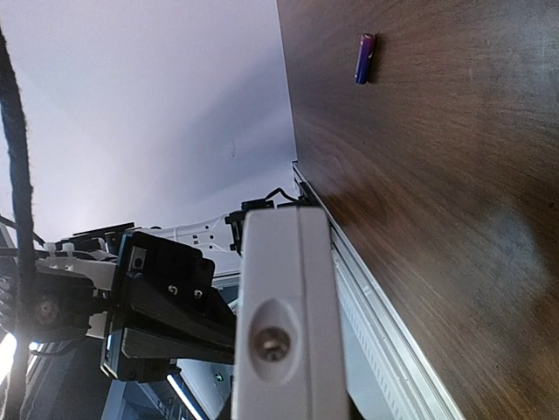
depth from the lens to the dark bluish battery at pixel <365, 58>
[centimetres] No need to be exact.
Estimated at 19cm.
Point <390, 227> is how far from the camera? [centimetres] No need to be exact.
It's roughly 23cm from the lens.
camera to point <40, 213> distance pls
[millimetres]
Roughly 676mm.
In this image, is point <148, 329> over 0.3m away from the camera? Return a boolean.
False
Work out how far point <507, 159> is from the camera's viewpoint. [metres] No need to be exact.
About 0.10m.
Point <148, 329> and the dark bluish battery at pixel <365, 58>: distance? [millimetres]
Looks like 232mm.
